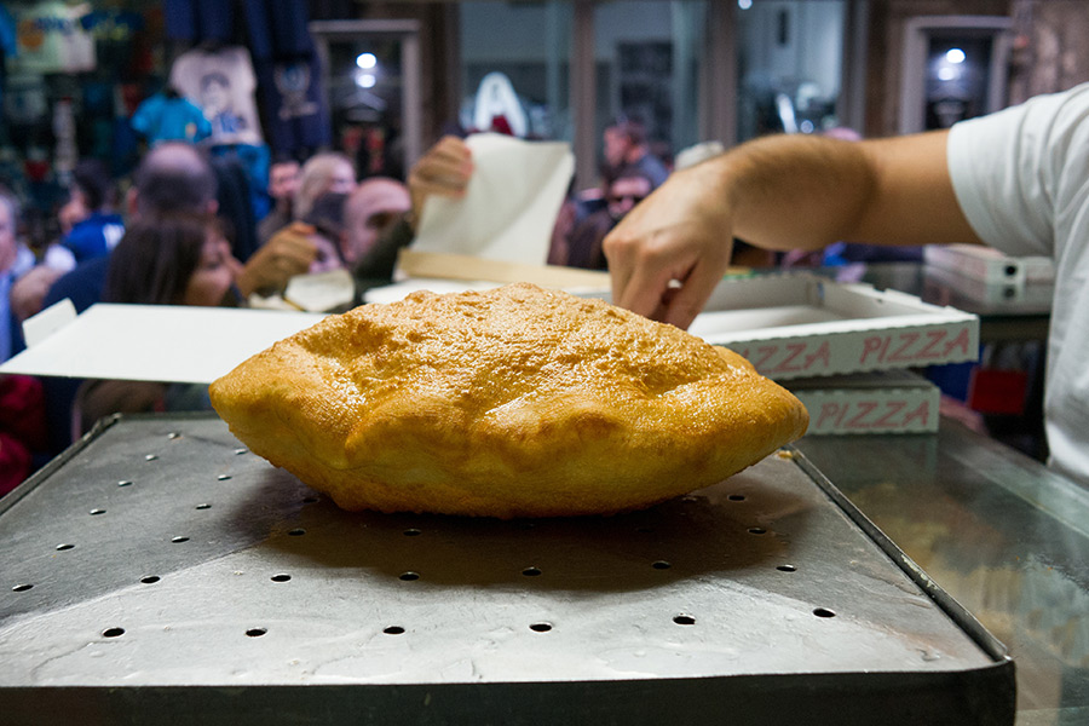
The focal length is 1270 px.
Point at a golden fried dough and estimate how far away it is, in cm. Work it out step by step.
Location: (506, 405)
Edge pixels: (215, 401), (806, 415)
Apparent span = √((806 − 215)² + (415 − 401)²) = 591 px
Physical span ≈ 30.6 cm
Distance = focal length × physical span ÷ apparent span = 1270 × 30.6 ÷ 591 = 65.8 cm
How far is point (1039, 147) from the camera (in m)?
1.07
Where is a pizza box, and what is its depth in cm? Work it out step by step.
Location: (831, 328)
Edge pixels: (696, 318), (977, 338)
Apparent span = √((977 − 696)² + (338 − 318)²) = 282 px
Physical span ≈ 19.6 cm
Distance = focal length × physical span ÷ apparent span = 1270 × 19.6 ÷ 282 = 88.3 cm
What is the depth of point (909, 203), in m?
1.17
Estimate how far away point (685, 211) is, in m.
0.94
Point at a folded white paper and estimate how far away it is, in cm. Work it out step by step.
Location: (501, 202)
Edge pixels: (421, 251), (570, 151)
Apparent span = √((570 − 421)² + (251 − 151)²) = 179 px
Physical span ≈ 19.7 cm
Distance = focal length × physical span ÷ apparent span = 1270 × 19.7 ÷ 179 = 139.8 cm
